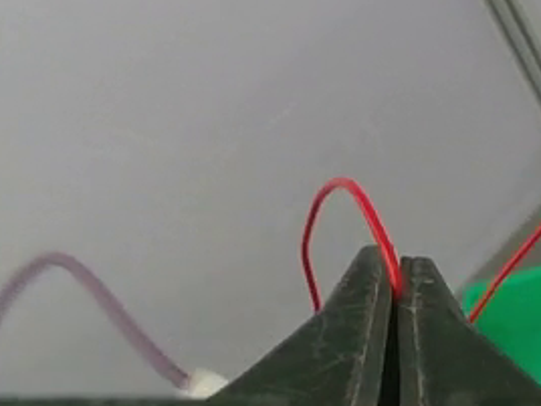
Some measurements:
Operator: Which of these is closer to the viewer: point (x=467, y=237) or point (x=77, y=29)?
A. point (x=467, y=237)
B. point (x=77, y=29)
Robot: B. point (x=77, y=29)
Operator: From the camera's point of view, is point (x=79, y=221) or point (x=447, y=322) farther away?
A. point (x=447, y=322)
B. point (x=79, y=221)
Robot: B. point (x=79, y=221)
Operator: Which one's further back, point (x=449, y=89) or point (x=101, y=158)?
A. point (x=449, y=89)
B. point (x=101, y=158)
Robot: A. point (x=449, y=89)
